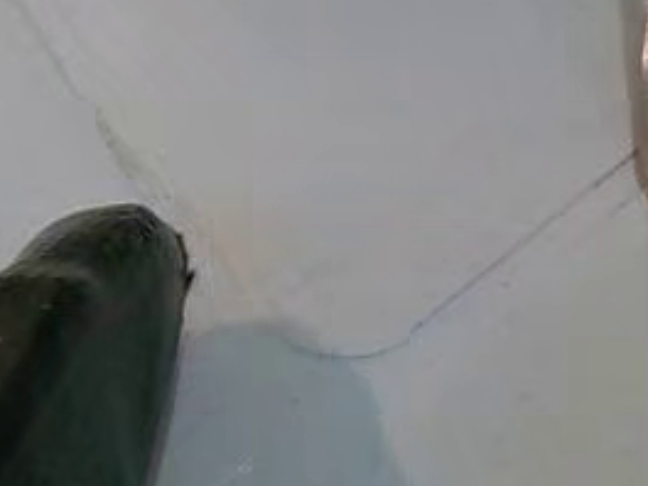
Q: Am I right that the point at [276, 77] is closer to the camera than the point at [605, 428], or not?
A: no
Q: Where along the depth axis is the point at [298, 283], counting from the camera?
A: 0.113m
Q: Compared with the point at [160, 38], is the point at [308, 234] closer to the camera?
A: yes
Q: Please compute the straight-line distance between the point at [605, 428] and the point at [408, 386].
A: 0.021m
